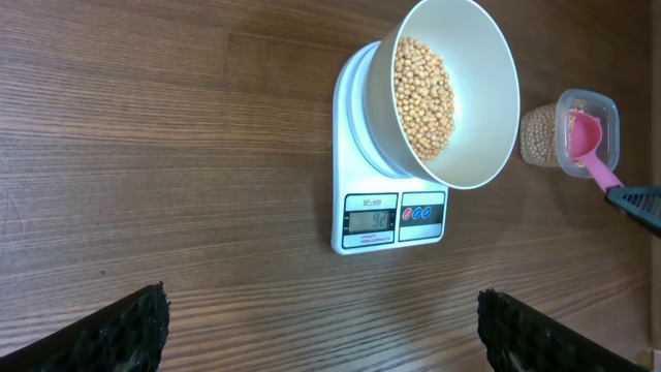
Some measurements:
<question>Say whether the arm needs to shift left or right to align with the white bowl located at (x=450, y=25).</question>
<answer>I'd say right.</answer>
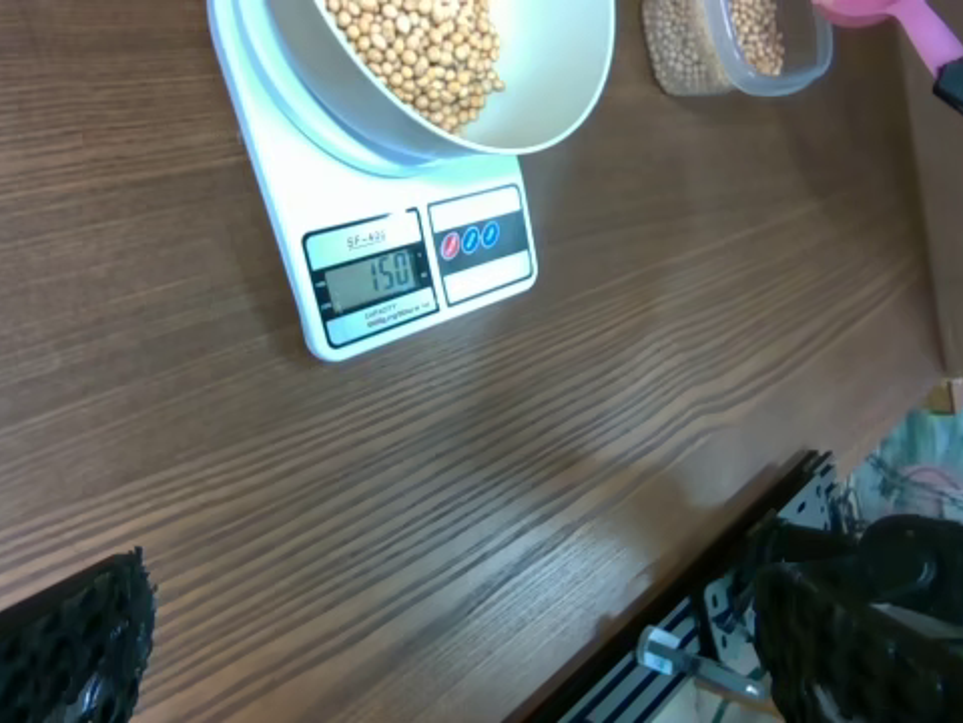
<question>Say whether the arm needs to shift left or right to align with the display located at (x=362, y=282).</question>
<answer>I'd say left.</answer>
